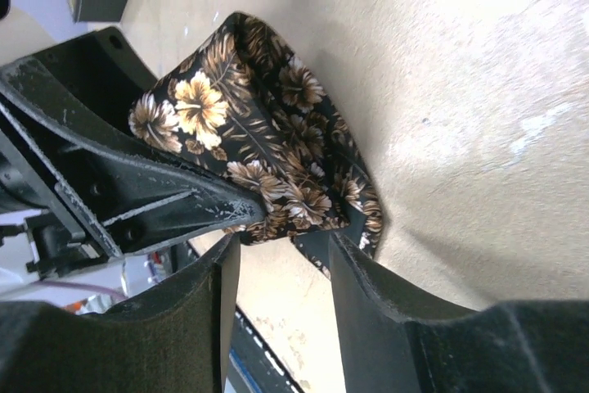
1. find the forward offset of the fabric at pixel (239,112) from the fingertips along the approach axis
[a] 3.4 centimetres
[b] 18.8 centimetres
[c] 10.6 centimetres
[d] 6.0 centimetres
a
2. Measure the sideways offset of the fabric from the jaws.
left 1.8 centimetres
